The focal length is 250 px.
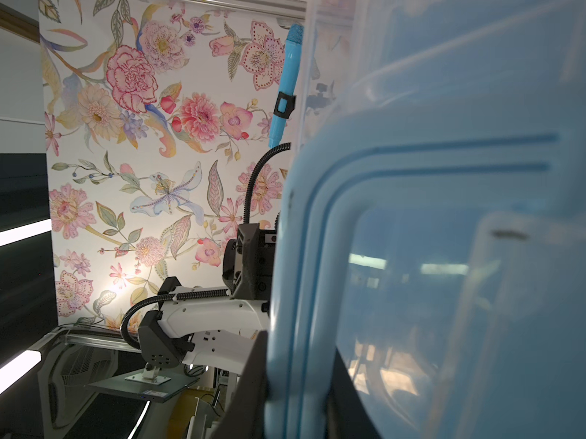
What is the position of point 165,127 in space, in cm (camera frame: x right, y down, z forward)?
(-38.4, -26.3, 73.1)

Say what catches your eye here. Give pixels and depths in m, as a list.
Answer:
- blue handle (304, 266): 0.065 m

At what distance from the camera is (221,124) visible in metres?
0.729

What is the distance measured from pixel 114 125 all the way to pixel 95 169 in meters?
0.146

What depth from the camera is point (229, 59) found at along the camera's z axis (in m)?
0.687

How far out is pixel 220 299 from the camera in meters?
0.376

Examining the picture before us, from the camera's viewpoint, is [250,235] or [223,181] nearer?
[250,235]

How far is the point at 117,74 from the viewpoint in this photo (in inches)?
27.38

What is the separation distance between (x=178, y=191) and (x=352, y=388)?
814 mm

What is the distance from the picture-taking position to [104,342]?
0.854m

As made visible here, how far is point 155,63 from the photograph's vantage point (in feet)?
2.261

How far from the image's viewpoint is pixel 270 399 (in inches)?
2.58

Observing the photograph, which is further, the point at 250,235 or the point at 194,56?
the point at 194,56

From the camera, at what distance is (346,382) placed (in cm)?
6.9

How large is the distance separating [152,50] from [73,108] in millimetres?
293

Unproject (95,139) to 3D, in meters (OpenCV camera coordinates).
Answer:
(-0.602, -0.229, 0.739)

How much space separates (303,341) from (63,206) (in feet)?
3.397

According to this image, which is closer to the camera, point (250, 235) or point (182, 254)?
point (250, 235)
